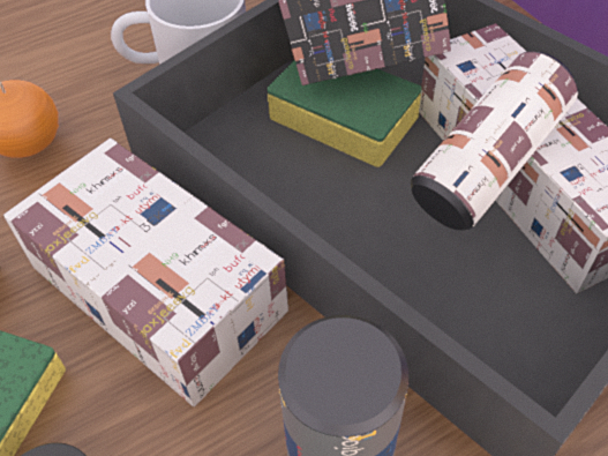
distance from camera to pixel x=555, y=395: 18.7 inches
the box at x=565, y=177 distance from pixel x=55, y=413: 15.0 inches
d(pixel x=312, y=237, pixel x=417, y=65): 11.1 inches
straight-line distance pixel x=555, y=395 to pixel x=475, y=107: 7.9 inches
pixel x=65, y=90 / pixel x=353, y=119 distance: 11.0 inches
lens-to-box at x=565, y=177 distance: 19.4 inches
depth reading for pixel x=65, y=90: 26.3 inches
